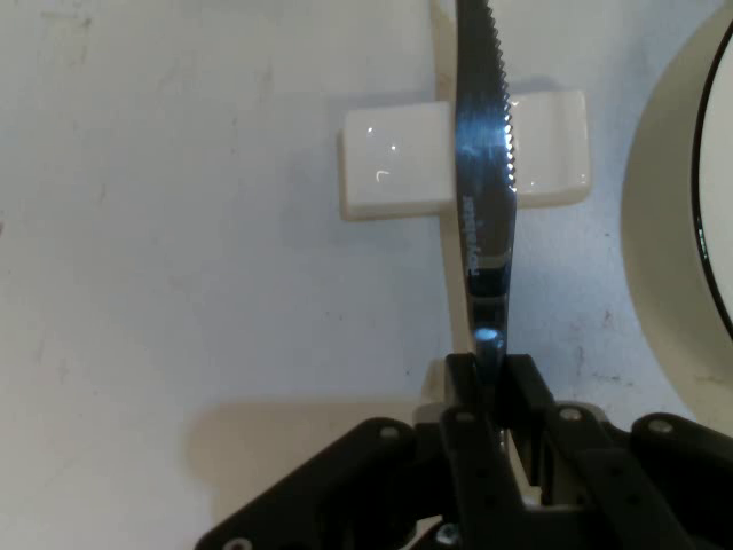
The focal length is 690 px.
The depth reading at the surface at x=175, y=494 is 22.7 cm.
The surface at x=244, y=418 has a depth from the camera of 22.6 cm.
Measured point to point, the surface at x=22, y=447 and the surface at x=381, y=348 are 12.5 cm apart.
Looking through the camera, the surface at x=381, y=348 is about 22.4 cm away.
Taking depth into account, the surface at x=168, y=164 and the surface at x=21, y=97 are 6.0 cm apart.
